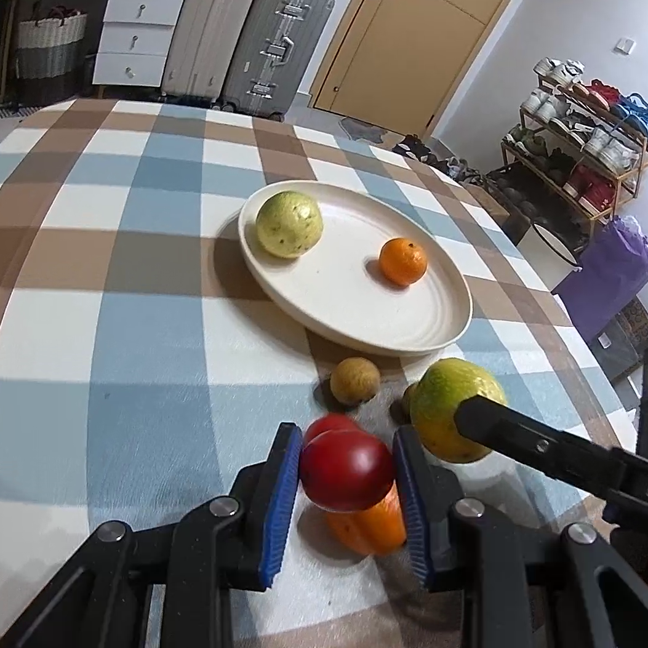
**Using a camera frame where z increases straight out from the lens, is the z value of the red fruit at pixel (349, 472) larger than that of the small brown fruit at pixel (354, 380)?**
no

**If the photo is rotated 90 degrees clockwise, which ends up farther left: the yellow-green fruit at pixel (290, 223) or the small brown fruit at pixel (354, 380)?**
the small brown fruit

